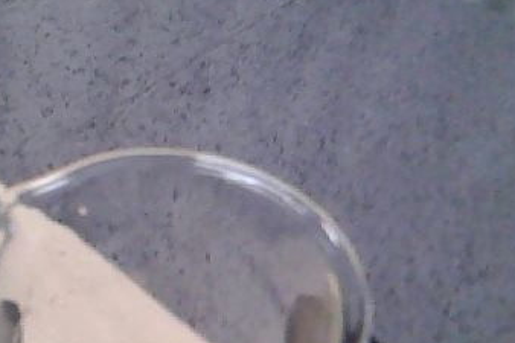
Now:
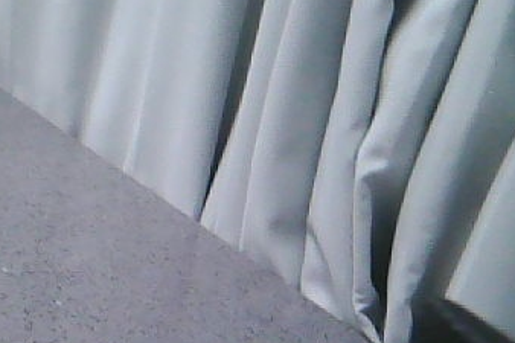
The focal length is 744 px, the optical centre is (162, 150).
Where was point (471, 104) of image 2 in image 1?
out of view
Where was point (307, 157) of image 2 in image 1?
out of view
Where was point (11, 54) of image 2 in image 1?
out of view
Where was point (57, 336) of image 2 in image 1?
out of view
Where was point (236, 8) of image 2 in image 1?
out of view
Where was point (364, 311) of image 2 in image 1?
out of view
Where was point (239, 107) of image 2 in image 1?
out of view
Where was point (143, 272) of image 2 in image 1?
out of view
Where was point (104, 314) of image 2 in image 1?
out of view
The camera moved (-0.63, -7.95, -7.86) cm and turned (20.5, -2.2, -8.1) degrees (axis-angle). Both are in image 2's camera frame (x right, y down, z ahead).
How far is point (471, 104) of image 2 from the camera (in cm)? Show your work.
Match in image 1: out of view, so can't triangulate
Depth ≈ 48.5 cm
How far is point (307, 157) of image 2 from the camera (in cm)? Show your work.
Match in image 1: out of view, so can't triangulate
Depth ≈ 61.1 cm
